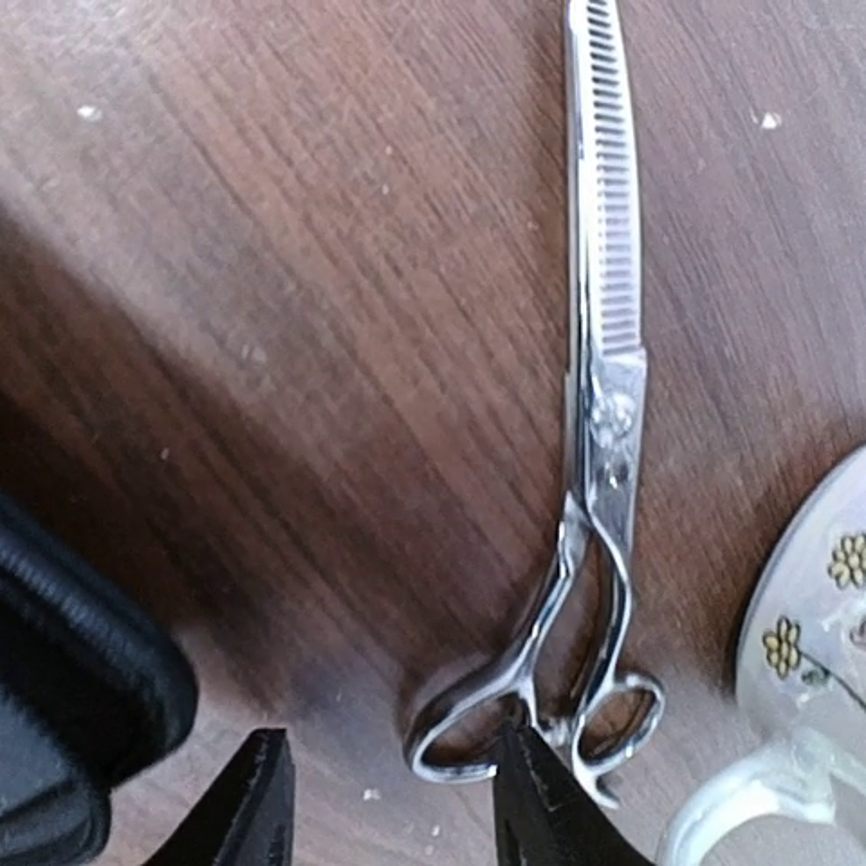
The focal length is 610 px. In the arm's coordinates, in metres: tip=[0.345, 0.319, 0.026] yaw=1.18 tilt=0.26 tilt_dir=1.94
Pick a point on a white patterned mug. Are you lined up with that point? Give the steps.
White patterned mug: at (847, 639)
Going straight down, the gripper lands at: (381, 713)
Error right in the image ≈ 0.079 m
Error up in the image ≈ 0.016 m
Image right, in the arm's axes = (cos(yaw), sin(yaw)) = (cos(1.18), sin(1.18)) = (0.381, 0.925)
Image up, in the arm's axes = (-sin(yaw), cos(yaw)) = (-0.925, 0.381)
Move = error right × image right + error up × image up = 0.079 × (0.381, 0.925) + 0.016 × (-0.925, 0.381) = (0.015, 0.079) m
New position = tip + move = (0.345, 0.319) + (0.015, 0.079) = (0.360, 0.398) m
Distance to move = √(0.015² + 0.079²) = 0.080 m
Lined up (within 0.02 m)? 0.080 ≥ 0.02, so no
